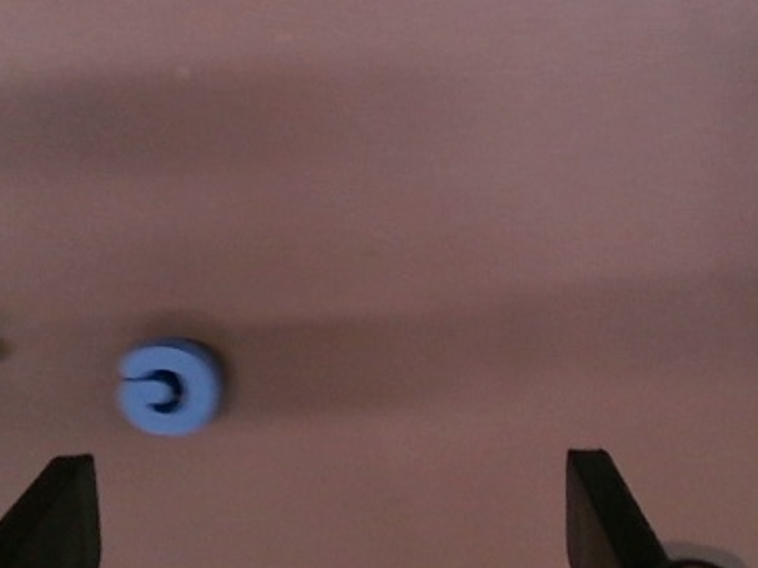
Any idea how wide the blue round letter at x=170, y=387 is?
0.033 m

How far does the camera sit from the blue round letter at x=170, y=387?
0.260 m

